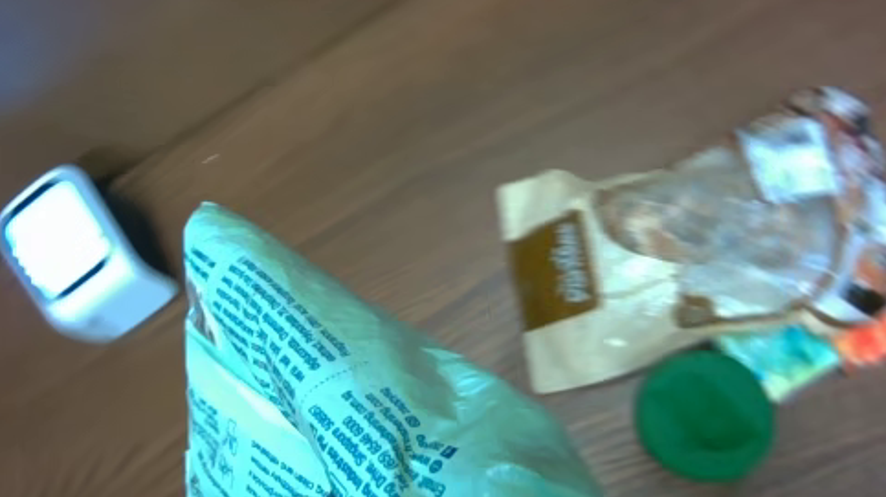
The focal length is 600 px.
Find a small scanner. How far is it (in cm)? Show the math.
Pixel: (79, 254)
Endpoints: (22, 192), (133, 327)
Size in pixels = sqrt((133 - 22)^2 + (327 - 192)^2) = 175 px
Physical size ≈ 13.9 cm
Depth = focal length * physical size / size in pixels = 600 * 13.9 / 175 = 47.7 cm
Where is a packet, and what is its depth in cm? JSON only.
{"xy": [373, 426], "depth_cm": 8.1}
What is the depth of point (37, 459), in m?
0.55
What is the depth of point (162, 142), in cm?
56.4
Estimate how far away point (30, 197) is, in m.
0.48
